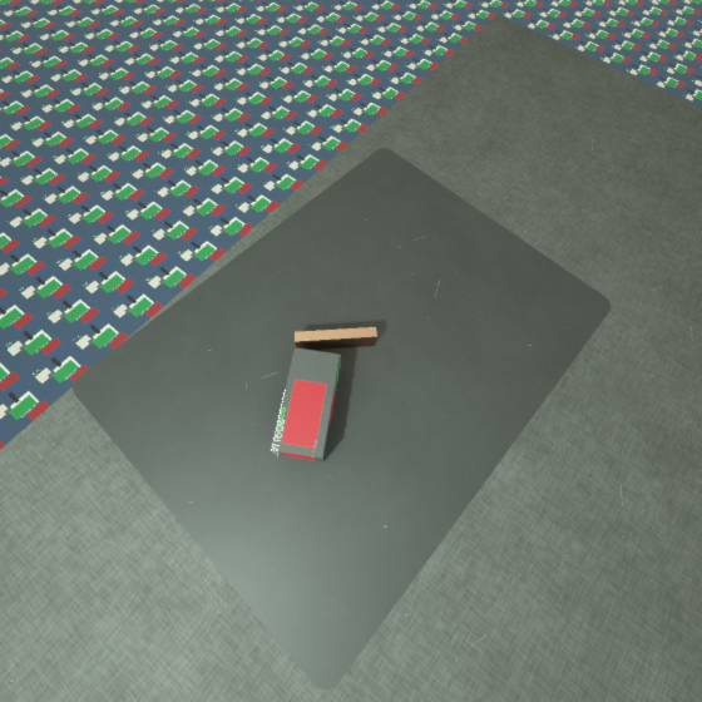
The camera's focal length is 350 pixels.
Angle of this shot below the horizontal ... 68°
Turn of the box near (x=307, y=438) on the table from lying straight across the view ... 82°
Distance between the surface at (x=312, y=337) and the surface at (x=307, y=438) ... 3.5 in
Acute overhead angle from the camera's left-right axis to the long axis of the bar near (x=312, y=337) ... 5°
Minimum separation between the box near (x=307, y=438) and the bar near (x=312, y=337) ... 0.4 in
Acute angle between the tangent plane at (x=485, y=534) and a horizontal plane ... 0°
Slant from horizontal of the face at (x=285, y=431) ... 0°
